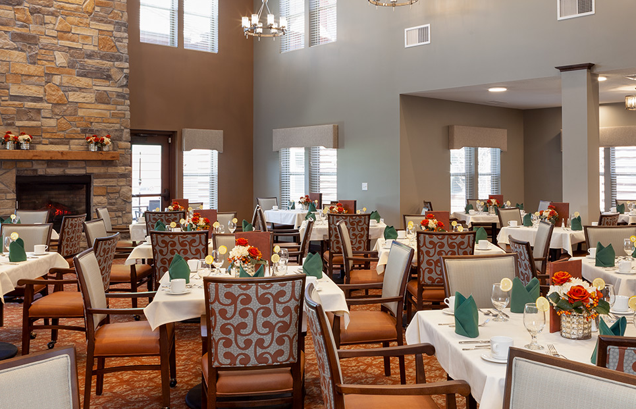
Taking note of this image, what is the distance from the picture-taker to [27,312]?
4.84 meters

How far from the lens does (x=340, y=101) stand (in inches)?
462

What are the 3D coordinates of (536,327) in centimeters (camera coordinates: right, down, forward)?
(88, 50, 247)

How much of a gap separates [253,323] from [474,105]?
33.5ft

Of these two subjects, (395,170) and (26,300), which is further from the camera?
(395,170)

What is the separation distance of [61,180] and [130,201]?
120cm

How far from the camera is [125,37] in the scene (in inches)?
441

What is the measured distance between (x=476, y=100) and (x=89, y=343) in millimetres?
9598

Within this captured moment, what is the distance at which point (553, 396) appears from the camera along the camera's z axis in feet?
5.23

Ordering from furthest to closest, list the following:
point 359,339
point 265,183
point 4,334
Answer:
point 265,183, point 4,334, point 359,339

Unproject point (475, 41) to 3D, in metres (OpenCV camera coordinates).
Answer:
(2.42, -2.50, 9.57)

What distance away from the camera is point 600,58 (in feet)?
27.1

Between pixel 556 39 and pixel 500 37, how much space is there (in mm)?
874

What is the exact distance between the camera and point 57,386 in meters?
1.77

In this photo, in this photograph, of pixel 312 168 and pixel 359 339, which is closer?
pixel 359 339

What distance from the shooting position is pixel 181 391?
4384mm

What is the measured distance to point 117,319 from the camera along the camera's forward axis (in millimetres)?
6852

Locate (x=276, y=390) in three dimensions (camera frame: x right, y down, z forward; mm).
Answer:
(-209, 952, 3180)

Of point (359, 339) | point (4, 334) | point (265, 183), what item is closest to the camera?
point (359, 339)

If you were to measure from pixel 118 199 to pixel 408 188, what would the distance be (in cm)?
509

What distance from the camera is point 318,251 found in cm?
1046

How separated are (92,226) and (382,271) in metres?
3.12

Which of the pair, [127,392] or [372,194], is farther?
[372,194]
